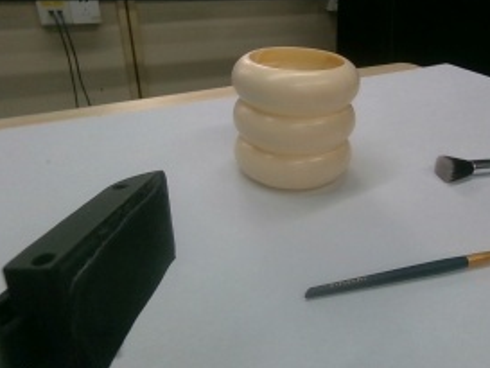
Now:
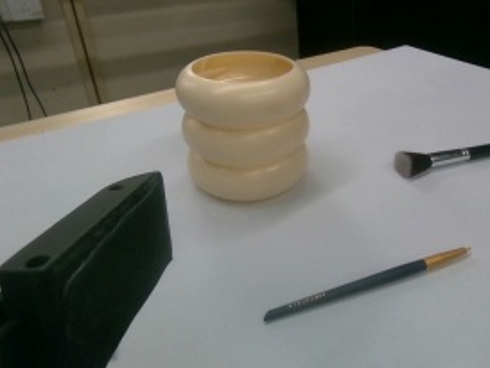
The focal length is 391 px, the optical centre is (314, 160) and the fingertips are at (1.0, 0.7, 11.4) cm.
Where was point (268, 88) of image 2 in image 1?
[320, 79]
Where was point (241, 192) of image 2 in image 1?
[285, 180]
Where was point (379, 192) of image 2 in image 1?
[419, 193]
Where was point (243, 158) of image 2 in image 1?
[290, 146]
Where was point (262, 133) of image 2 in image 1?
[311, 123]
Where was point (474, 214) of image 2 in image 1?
out of view
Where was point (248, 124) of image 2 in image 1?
[298, 112]
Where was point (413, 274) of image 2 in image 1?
[454, 270]
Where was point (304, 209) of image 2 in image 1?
[344, 201]
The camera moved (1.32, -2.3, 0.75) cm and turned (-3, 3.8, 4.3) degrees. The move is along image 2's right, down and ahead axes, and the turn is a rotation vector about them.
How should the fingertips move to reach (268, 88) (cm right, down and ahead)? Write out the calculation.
In image 1: (320, 79)
Lens distortion: small
With the camera's turn undone = (320, 79) rotated by (3, -3.8, -4.3) degrees = (287, 58)
Shift in y = 58 - 88 = -30 px
Pixels from centre = 58 - 160 = -102 px
Depth = (focal length * move down - pixels from centre * move ahead) / shift = (391 * (-2.3) - (-102) * 0.75) / (-30) = (-899.3 - (-76.5)) / (-30) = -822.8 / (-30) = 27.4 cm
Right of the camera = (x - centre x) * depth / focal length = (268 - 314) * 27.4 / 391 = -3.2 cm
Down from the camera = (y - centre y) * depth / focal length = (88 - 160) * 27.4 / 391 = -5.0 cm
Offset = (right, down, depth) - fingertips = (-3.2, -5.0, 27.4) - (1.0, 0.7, 11.4) = (-4.2, -5.7, 16.0) cm
Would closing now pinch that exact spot? no
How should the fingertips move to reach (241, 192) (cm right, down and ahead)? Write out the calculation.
In image 1: (285, 180)
Lens distortion: small
With the camera's turn undone = (285, 180) rotated by (3, -3.8, -4.3) degrees = (260, 163)
Shift in y = 163 - 192 = -29 px
Pixels from centre = 163 - 160 = 3 px
Depth = (focal length * move down - pixels from centre * move ahead) / shift = (391 * (-2.3) - 3 * 0.75) / (-29) = (-899.3 - 2.25) / (-29) = -901.55 / (-29) = 31.1 cm
Right of the camera = (x - centre x) * depth / focal length = (241 - 314) * 31.1 / 391 = -5.8 cm
Down from the camera = (y - centre y) * depth / focal length = (192 - 160) * 31.1 / 391 = 2.5 cm
Offset = (right, down, depth) - fingertips = (-5.8, 2.5, 31.1) - (1.0, 0.7, 11.4) = (-6.8, 1.8, 19.7) cm
Would closing now pinch that exact spot? no
